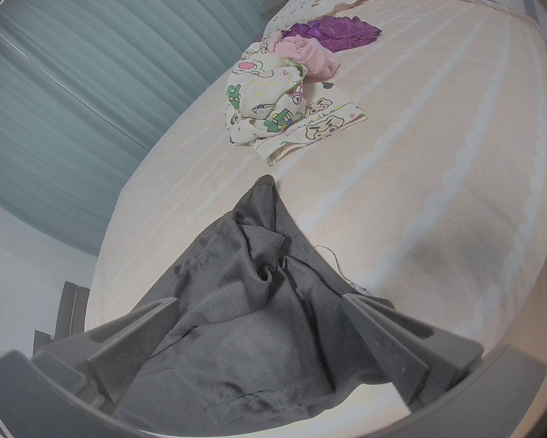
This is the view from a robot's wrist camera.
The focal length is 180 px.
* **range to pixel (x=217, y=142):** 0.37 m
* **shallower of pixel (x=388, y=134) and pixel (x=330, y=77):** Pixel (x=388, y=134)
* **pixel (x=268, y=145) distance to camera:** 0.23 m
* **lens-to-pixel (x=206, y=257) distance:** 0.19 m
